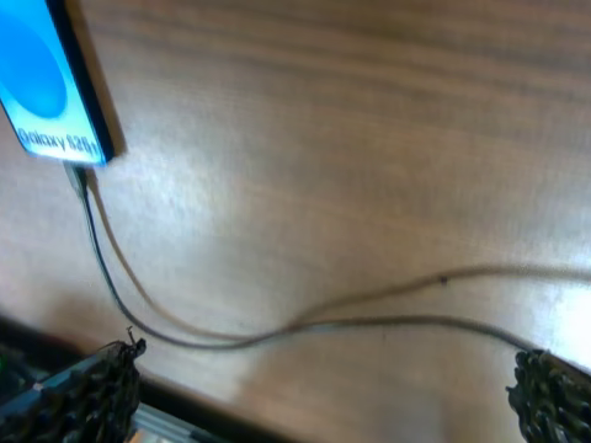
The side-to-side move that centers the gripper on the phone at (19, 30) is 6.4 in to the left.
